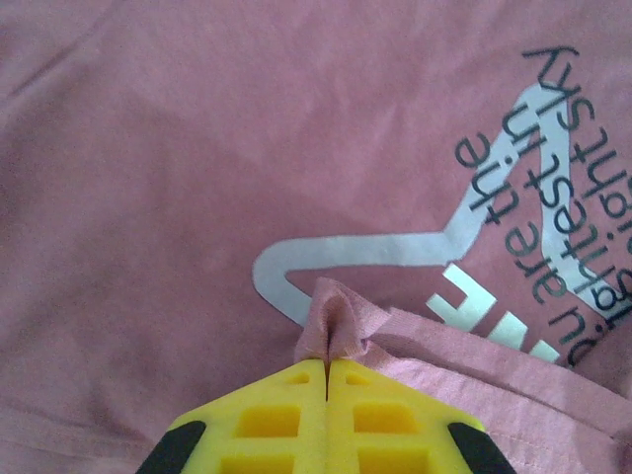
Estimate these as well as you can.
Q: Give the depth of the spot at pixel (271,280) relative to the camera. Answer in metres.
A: Roughly 0.149 m.
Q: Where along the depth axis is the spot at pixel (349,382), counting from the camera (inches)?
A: Roughly 3.1 in.
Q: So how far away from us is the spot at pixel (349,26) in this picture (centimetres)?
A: Roughly 14.4 cm.
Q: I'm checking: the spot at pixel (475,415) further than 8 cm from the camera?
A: Yes.
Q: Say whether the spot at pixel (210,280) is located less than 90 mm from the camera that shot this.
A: No.
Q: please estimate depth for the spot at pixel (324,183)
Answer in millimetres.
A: Roughly 147 mm.
